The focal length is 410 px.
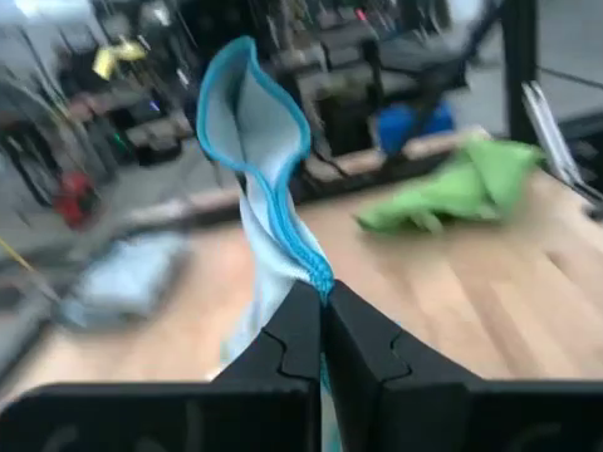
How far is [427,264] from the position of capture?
1.607 ft

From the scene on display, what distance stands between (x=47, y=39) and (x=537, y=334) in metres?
4.445

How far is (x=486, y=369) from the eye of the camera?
0.342 m

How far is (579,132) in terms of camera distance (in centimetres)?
65.3

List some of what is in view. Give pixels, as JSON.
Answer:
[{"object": "hem", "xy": [283, 239]}]

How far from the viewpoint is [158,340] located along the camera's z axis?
0.492 meters

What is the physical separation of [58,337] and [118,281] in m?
0.120

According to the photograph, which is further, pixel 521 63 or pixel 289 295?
pixel 521 63

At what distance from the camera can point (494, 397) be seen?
35 mm

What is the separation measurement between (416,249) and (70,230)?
142.76 inches

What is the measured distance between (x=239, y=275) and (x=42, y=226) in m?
3.902

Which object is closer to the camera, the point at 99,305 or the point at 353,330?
the point at 353,330

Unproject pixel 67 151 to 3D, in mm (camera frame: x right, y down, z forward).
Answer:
(-2273, -724, 3823)

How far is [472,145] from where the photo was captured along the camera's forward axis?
0.550 meters

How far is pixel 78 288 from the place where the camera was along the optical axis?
1.805ft

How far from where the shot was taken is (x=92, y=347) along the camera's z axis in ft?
1.680

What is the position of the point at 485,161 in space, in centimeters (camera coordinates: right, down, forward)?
(23.0, -8.1, 51.8)

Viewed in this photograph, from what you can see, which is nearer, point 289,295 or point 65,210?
point 289,295
